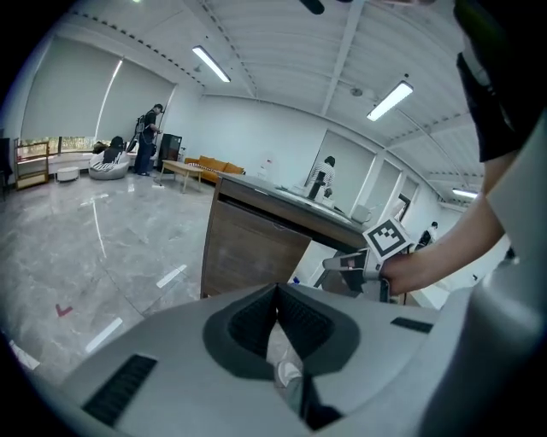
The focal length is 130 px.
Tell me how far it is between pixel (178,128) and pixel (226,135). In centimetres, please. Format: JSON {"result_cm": 160.1}
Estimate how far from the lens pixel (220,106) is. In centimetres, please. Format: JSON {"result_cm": 298.9}
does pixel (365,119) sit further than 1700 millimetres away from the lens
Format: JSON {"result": true}
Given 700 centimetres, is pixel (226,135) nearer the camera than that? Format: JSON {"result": true}
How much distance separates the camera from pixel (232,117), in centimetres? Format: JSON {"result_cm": 306.3}
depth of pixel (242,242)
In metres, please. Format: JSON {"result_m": 0.475}
